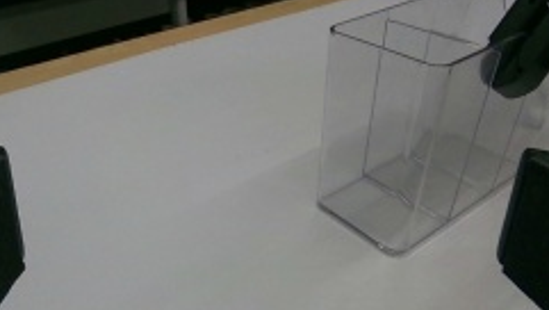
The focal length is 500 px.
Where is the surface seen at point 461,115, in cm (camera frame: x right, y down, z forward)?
(8.2, -1.7, 22.9)

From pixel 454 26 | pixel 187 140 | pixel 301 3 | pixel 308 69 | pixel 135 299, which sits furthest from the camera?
pixel 301 3

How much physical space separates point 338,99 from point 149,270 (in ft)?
0.419

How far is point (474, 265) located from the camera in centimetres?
25.6

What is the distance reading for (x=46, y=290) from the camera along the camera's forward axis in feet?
0.769

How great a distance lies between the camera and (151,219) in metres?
0.283

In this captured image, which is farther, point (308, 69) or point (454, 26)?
point (308, 69)

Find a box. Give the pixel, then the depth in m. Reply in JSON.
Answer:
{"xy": [424, 142], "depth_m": 0.221}

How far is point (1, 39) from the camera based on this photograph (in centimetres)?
163.4

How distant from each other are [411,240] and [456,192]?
36mm

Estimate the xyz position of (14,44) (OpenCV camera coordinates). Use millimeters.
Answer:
(-910, -389, 1671)

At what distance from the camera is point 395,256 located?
260 millimetres

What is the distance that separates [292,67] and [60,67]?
0.822 feet

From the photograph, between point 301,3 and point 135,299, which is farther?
point 301,3

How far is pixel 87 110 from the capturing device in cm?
39.8

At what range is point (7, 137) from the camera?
0.360 meters

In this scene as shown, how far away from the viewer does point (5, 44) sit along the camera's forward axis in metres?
1.649

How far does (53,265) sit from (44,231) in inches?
1.24
